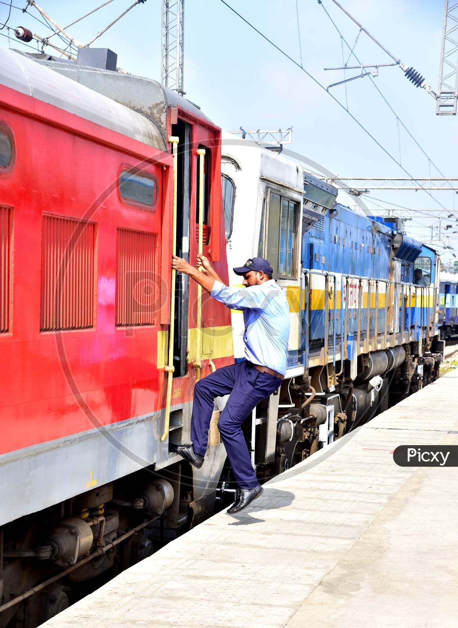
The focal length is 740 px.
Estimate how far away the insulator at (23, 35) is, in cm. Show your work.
Edges: (14, 29), (32, 39)
True size ≈ 23.6 cm
Size in pixels = √((32 - 14)² + (39 - 29)²) = 21 px
Distance from the camera = focal length · true size / size in pixels = 740 · 23.6 / 21 = 831.6 cm
